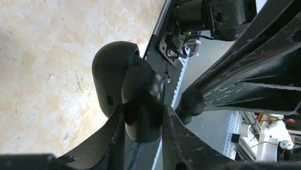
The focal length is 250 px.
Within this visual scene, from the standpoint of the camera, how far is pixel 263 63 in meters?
0.153

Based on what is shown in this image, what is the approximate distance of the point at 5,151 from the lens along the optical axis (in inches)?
9.84

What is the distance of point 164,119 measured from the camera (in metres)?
0.130

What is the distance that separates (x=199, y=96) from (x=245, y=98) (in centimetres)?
3.9

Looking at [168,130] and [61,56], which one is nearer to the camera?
[168,130]

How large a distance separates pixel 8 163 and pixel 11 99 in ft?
0.828

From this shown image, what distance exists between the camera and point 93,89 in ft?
1.121

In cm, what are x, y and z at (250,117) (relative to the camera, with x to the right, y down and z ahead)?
(35.8, 11.7, 90.5)

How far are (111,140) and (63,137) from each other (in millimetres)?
236

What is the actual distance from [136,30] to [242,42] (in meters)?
0.268

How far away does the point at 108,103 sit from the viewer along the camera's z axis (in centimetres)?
14.3

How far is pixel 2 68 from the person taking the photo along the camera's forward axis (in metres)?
0.243

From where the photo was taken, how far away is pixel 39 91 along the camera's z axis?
0.277 m

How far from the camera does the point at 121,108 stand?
14.0 centimetres

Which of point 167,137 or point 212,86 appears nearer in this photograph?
point 167,137

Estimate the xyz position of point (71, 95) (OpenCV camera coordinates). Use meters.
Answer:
(-0.099, 0.013, 0.312)

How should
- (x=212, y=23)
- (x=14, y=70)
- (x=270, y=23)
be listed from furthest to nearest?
(x=212, y=23) > (x=14, y=70) > (x=270, y=23)

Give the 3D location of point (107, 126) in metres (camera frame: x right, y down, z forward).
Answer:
(-0.019, 0.018, 0.110)

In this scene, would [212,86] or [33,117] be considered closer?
[212,86]

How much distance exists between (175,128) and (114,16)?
294 mm

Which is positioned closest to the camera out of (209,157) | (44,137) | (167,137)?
(209,157)

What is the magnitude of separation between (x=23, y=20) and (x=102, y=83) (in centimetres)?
17.4

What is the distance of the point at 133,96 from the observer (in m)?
0.125
